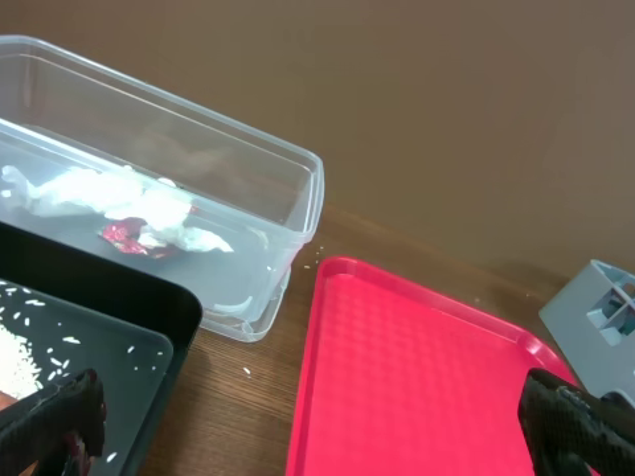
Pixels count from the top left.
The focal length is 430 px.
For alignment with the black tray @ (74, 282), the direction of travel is left.
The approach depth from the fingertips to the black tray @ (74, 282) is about 181 millimeters.
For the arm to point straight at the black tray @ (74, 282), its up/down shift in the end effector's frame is 85 millimeters down.
